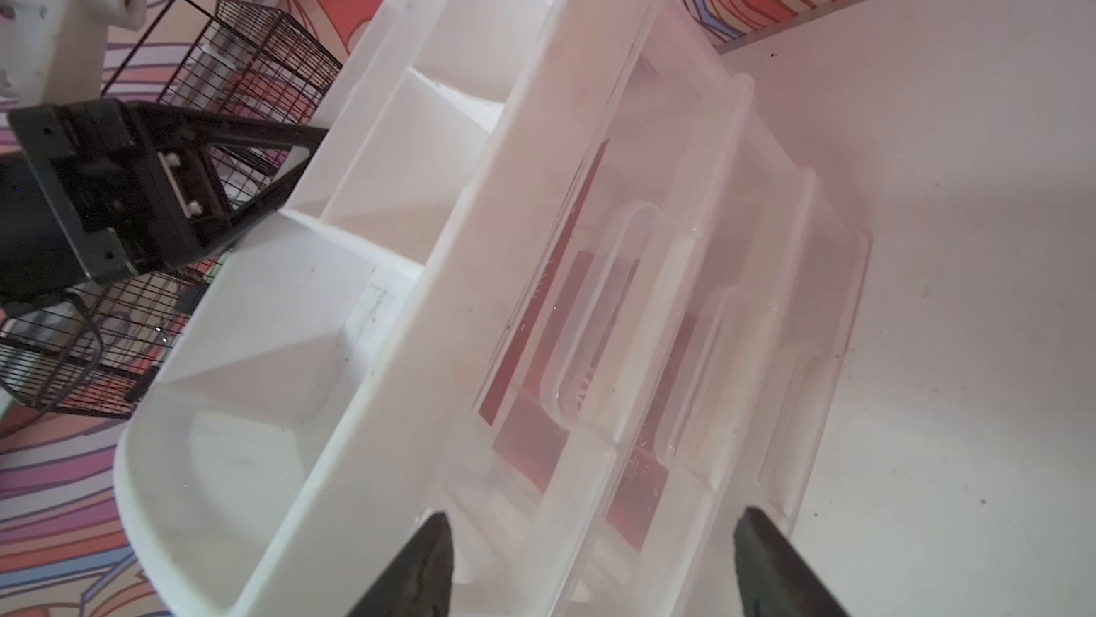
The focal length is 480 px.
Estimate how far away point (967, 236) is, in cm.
25.2
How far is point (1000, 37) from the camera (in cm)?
28.9
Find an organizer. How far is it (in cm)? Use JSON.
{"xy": [515, 193], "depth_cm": 13.8}
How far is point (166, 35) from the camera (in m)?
0.508
